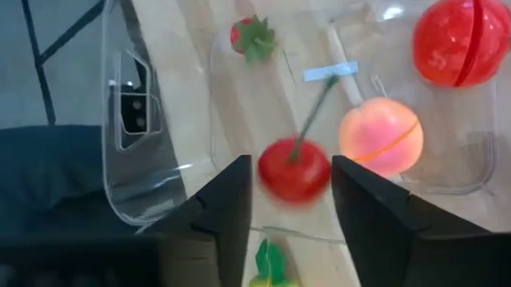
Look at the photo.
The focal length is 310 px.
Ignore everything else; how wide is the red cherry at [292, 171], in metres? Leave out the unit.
0.023
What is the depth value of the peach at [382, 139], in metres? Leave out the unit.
0.188
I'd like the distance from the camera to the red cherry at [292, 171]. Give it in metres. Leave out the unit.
0.098
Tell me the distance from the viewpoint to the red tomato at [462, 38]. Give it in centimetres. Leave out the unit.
16.1
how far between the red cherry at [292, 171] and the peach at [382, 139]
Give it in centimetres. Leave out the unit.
10.9
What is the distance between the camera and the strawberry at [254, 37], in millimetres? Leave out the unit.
257
